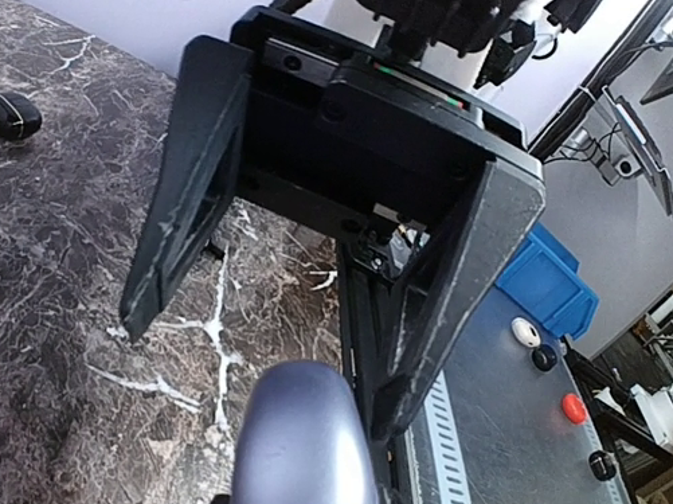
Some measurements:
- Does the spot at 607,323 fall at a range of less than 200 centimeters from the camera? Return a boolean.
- true
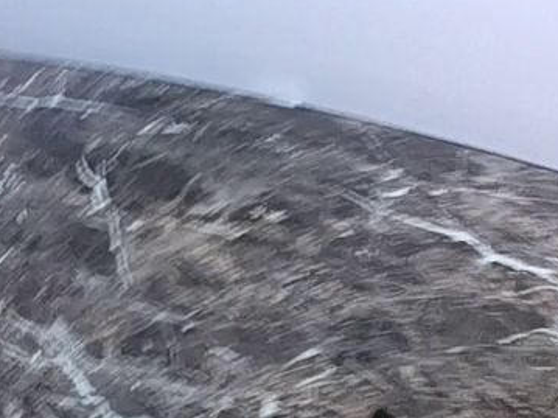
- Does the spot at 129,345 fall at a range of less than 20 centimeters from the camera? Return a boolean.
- false
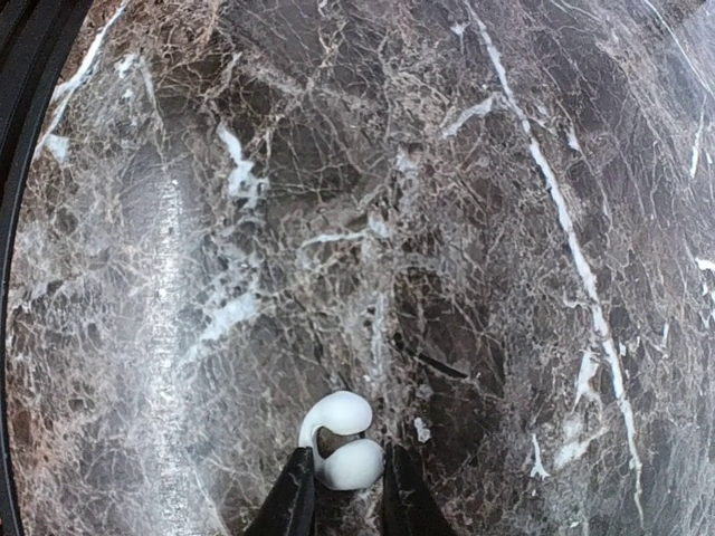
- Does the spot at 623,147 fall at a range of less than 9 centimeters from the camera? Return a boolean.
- false
